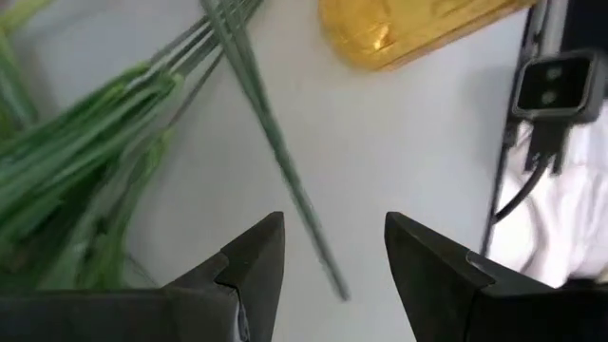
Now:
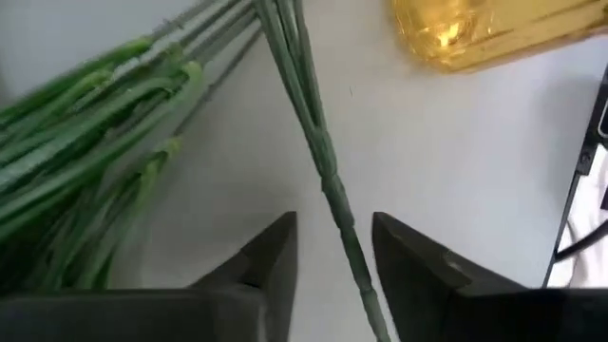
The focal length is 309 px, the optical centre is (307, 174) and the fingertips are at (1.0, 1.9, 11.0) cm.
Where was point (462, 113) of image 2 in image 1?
[394, 102]
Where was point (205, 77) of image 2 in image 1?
[186, 84]
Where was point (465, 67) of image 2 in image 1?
[391, 62]
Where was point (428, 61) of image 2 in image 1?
[359, 61]
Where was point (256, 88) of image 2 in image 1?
[223, 94]
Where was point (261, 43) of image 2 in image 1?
[224, 60]
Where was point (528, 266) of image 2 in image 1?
[471, 228]
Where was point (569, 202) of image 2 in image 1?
[501, 172]
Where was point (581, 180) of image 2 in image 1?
[510, 151]
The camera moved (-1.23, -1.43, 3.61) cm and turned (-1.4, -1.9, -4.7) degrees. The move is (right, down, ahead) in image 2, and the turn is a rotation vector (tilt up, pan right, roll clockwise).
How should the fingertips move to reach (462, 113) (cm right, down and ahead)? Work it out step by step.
In image 1: (394, 102)
Lens distortion: small
Without the rotation = (394, 102) rotated by (1.4, 1.9, 4.7) degrees = (412, 101)
Disparity in x = 412 - 462 = -50 px
Pixels from centre = 412 - 307 = 105 px
Depth = (focal length · move right - pixels from centre · move ahead) / disparity = (309 · (-1.23) - 105 · 3.61) / (-50) = (-380.07 - 379.05) / (-50) = -759.12 / (-50) = 15.2 cm
Right of the camera = (x - centre x) · depth / focal length = (462 - 307) · 15.2 / 309 = 7.6 cm
Down from the camera = (y - centre y) · depth / focal length = (113 - 174) · 15.2 / 309 = -3.0 cm
From the fingertips = (right, down, depth) - fingertips = (7.6, -3.0, 15.2) - (1.0, 1.9, 11.0) = (6.6, -4.9, 4.2) cm
Between the fingers? no
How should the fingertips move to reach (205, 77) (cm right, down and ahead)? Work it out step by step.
In image 1: (186, 84)
Lens distortion: small
Without the rotation = (186, 84) rotated by (1.4, 1.9, 4.7) degrees = (205, 68)
Disparity in y = 68 - 77 = -9 px, too small to triangulate
Depth ≈ 9.8 cm
Right of the camera = (x - centre x) · depth / focal length = (205 - 307) · 9.8 / 309 = -3.2 cm
Down from the camera = (y - centre y) · depth / focal length = (77 - 174) · 9.8 / 309 = -3.1 cm
From the fingertips = (right, down, depth) - fingertips = (-3.2, -3.1, 9.8) - (1.0, 1.9, 11.0) = (-4.2, -5.0, -1.2) cm
Between the fingers? no
